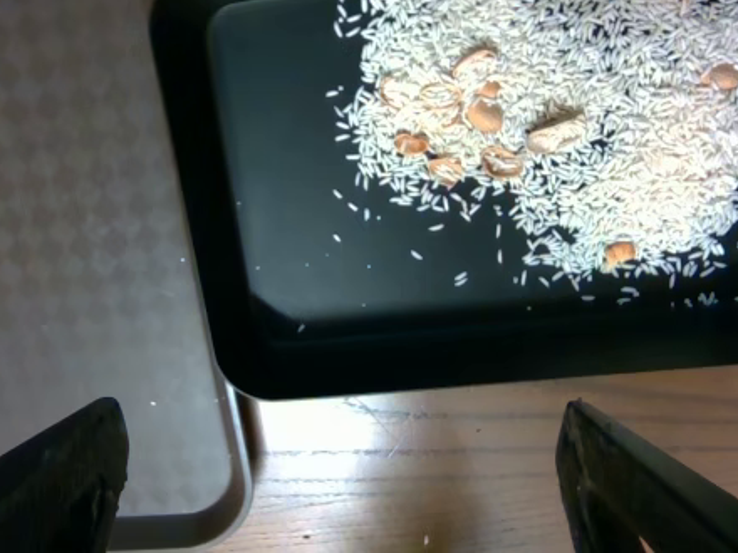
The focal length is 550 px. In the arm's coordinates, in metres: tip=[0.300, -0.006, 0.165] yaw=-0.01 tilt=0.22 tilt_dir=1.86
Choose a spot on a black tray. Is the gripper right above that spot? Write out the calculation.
Black tray: pixel (401, 332)
Where the gripper would land: (360, 242)
Offset right in the image ≈ 0.021 m
Offset up in the image ≈ -0.047 m
Image right, in the arm's axes = (cos(yaw), sin(yaw)) = (cos(-0.01), sin(-0.01)) = (1.000, -0.010)
Image up, in the arm's axes = (-sin(yaw), cos(yaw)) = (0.010, 1.000)
Move = offset right × image right + offset up × image up = 0.021 × (1.000, -0.010) + (-0.047) × (0.010, 1.000) = (0.021, -0.047) m
Target = tip + move = (0.300, -0.006) + (0.021, -0.047) = (0.321, -0.053) m
Distance to move = √(0.021² + (-0.047)²) = 0.051 m
Lined up (within 0.02 m)? 0.051 ≥ 0.02, so no
